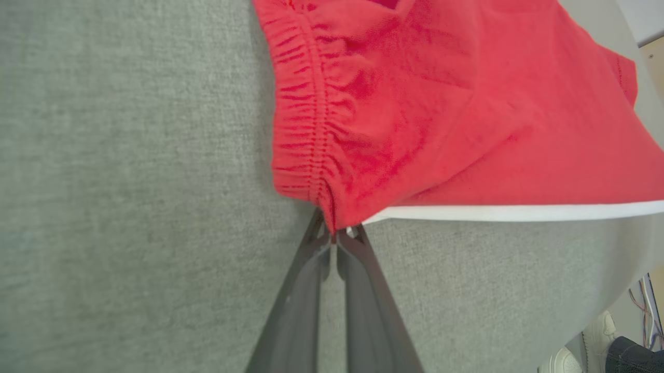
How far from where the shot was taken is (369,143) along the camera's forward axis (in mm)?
94

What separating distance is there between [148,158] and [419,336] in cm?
12.6

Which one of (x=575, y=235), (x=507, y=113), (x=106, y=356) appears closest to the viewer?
(x=106, y=356)

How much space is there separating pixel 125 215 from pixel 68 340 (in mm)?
38

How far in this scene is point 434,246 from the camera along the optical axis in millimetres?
119

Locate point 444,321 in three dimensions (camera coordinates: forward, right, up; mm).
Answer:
(118, 53, -67)

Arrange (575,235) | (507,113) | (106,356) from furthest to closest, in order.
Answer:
(575,235) > (507,113) > (106,356)

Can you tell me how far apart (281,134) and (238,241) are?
38 millimetres

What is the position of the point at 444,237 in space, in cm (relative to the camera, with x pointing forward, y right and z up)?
(12.2, 5.5, -2.8)

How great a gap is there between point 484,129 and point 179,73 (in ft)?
0.421

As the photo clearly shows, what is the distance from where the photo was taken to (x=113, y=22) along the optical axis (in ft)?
0.256

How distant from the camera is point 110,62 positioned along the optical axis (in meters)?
0.076

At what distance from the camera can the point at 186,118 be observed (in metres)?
0.082

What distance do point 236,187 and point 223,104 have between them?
0.093 feet

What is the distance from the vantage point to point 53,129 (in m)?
0.069

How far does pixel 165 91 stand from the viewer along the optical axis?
3.16 inches

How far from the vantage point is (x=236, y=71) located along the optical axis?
0.089m

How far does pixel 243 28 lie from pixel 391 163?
7.5cm

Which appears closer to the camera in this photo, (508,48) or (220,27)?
(220,27)

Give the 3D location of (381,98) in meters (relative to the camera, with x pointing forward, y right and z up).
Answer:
(0.101, 0.020, 0.032)

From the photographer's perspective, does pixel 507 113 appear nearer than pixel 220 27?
No

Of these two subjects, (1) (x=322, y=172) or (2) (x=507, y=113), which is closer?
(1) (x=322, y=172)

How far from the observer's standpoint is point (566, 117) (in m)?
0.153
